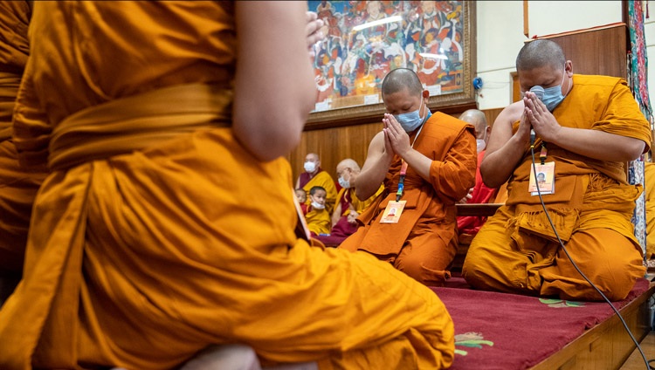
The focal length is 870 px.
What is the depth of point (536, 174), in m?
3.176
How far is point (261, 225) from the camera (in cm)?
180.0
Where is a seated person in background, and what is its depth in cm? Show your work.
Pixel: (420, 183)
Edges: (411, 276), (415, 73)
Apparent size = √((415 - 411)² + (276 - 73)²) = 203 px
True size ≈ 80.6 cm
Depth = focal length · true size / apparent size = 870 · 80.6 / 203 = 345.4 cm
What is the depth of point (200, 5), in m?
1.774
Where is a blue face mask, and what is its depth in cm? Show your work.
Pixel: (553, 95)
Edges: (548, 109), (565, 69)
Apparent size = √((565 - 548)² + (109 - 69)²) = 43 px
True size ≈ 16.1 cm
Depth = focal length · true size / apparent size = 870 · 16.1 / 43 = 325.7 cm
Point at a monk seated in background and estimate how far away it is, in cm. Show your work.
Pixel: (580, 188)
Edges: (552, 294), (561, 48)
Apparent size = √((561 - 552)² + (294 - 48)²) = 246 px
True size ≈ 89.0 cm
Depth = focal length · true size / apparent size = 870 · 89.0 / 246 = 314.8 cm
